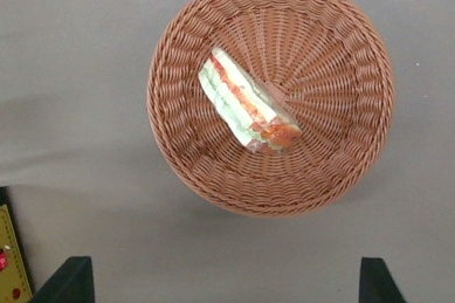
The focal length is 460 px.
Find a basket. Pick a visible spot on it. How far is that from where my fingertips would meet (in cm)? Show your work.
Where the fingertips would meet: pixel (230, 265), depth ~ 16.3 cm
Basket: pixel (293, 31), depth ~ 56.2 cm
Forward = object depth - fingertip depth = 56.2 - 16.3 = 39.9 cm
Right of the fingertips ~ 4.8 cm
Down from the fingertips ~ -16.2 cm
Distance = sqrt(forward**2 + right**2 + down**2) = sqrt(39.9**2 + 4.8**2 + (-16.2)**2) = 43.3 cm
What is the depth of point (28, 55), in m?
0.59
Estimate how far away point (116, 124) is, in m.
0.60
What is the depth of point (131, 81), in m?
0.59
